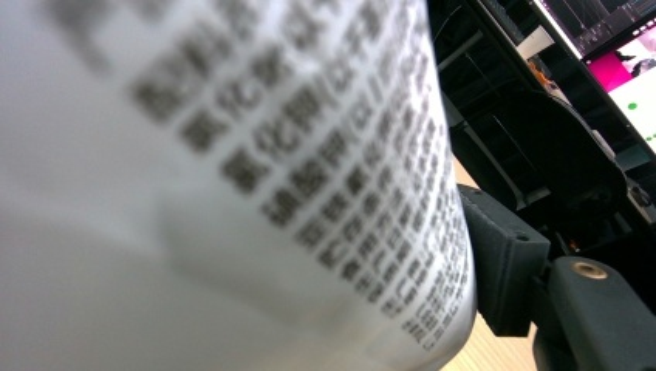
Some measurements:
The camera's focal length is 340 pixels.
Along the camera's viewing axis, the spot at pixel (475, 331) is 301 millimetres out.
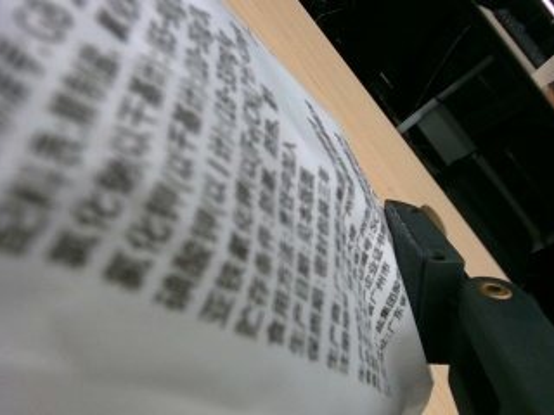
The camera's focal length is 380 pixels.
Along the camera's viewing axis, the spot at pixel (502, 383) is 59 millimetres out.
